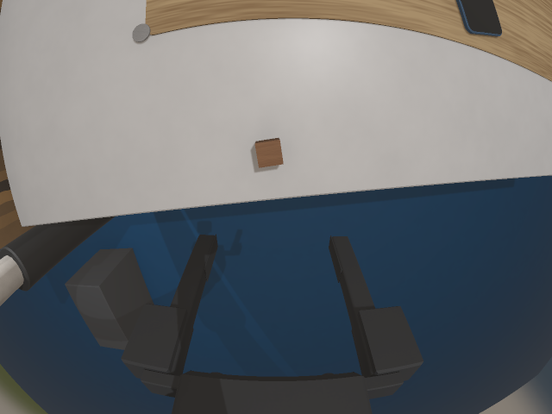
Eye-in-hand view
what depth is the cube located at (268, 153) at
Approximately 22.9 cm
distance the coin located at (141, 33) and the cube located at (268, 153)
Approximately 18.8 cm
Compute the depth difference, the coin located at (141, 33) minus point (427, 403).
Approximately -151.6 cm
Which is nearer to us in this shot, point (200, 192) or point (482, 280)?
Point (200, 192)
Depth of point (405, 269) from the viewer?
Approximately 109.5 cm
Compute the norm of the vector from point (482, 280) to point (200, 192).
Approximately 168.3 cm
